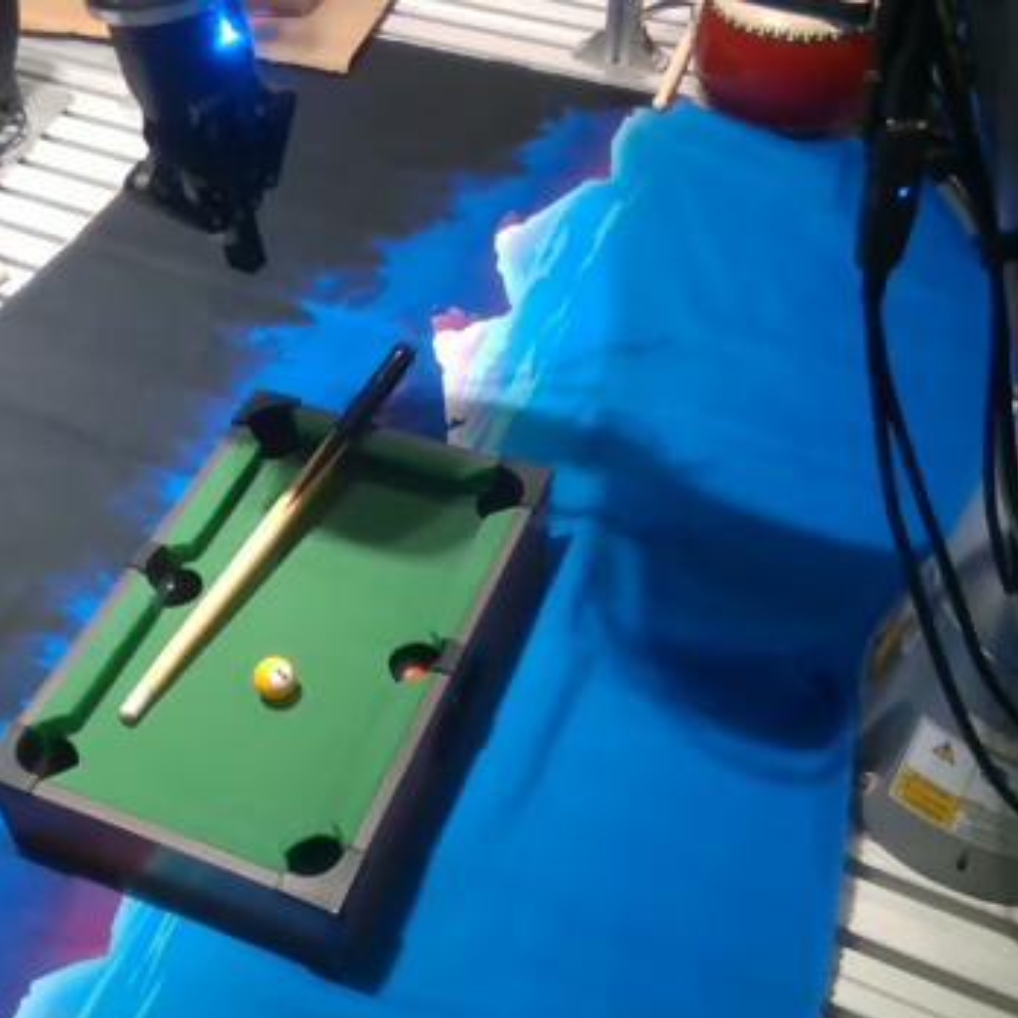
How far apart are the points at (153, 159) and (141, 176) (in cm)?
1.2
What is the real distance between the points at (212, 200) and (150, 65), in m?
0.105
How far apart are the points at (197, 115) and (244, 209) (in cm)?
7.6
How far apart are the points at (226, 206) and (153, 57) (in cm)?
10.4
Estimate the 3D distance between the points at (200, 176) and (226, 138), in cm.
2.9
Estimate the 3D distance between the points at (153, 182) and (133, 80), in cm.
5.5
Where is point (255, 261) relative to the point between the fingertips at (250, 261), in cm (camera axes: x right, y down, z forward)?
0.5, 0.2, -1.1
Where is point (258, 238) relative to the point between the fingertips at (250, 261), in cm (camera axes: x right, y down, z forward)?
0.7, -1.1, -1.7
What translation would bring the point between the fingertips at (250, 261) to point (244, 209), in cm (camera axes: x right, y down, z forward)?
0.0, -2.7, -2.7
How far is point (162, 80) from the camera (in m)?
0.715
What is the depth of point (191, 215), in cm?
76.8
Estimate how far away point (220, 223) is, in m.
0.797
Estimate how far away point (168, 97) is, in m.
0.722
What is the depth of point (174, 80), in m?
0.714
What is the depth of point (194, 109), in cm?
74.4
